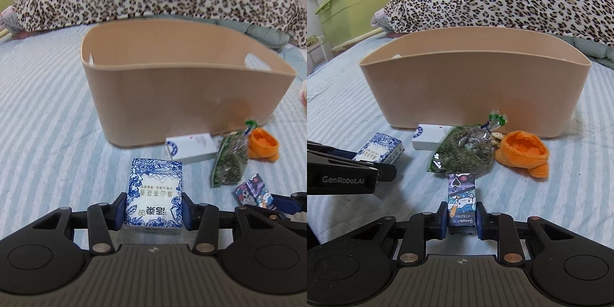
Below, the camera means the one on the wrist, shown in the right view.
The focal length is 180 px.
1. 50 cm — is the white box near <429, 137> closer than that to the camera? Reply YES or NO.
YES
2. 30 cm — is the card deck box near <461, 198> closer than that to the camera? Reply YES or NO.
YES
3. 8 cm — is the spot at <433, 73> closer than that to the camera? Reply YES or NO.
NO
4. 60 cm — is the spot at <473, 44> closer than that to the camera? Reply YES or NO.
YES
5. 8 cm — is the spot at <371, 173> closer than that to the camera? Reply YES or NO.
NO
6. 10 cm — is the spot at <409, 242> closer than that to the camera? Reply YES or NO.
YES
